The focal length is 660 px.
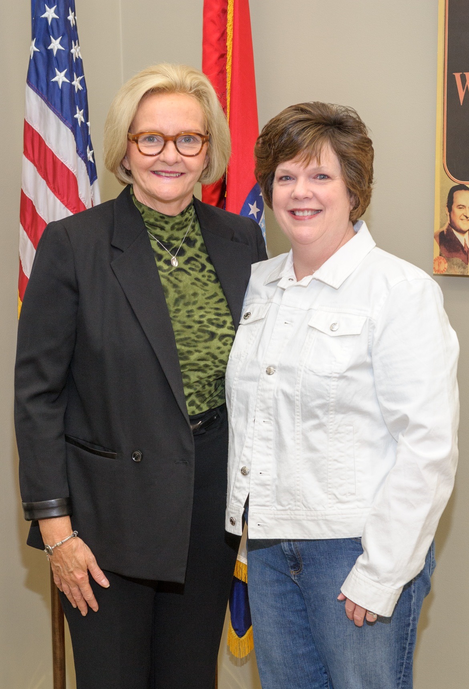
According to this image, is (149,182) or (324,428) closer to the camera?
(324,428)

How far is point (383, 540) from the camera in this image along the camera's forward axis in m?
1.24

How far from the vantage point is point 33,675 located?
263 centimetres

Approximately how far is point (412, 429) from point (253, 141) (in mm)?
1303

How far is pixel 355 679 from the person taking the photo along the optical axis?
51.4 inches

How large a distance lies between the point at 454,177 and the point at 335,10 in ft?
2.34

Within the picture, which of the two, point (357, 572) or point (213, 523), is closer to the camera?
point (357, 572)

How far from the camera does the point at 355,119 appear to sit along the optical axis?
1380 millimetres

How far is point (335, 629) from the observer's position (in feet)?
4.36

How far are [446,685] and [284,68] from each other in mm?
2172

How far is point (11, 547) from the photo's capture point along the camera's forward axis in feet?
7.95

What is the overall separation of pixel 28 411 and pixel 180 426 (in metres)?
0.34

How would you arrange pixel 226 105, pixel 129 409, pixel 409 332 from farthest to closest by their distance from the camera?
pixel 226 105, pixel 129 409, pixel 409 332

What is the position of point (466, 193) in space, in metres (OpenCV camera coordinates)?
(0.66, -0.43, 1.88)

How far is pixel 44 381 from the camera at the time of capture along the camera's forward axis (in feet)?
4.80

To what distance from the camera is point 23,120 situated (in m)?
2.33

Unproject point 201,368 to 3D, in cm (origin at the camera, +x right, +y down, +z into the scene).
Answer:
(-8, 6, 153)

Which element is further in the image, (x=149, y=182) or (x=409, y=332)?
(x=149, y=182)

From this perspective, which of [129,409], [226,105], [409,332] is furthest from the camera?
[226,105]

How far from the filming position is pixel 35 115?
2066mm

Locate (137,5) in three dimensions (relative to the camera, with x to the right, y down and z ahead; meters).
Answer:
(-0.39, -1.37, 2.66)

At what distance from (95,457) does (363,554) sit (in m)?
0.62

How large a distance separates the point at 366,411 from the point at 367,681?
53cm
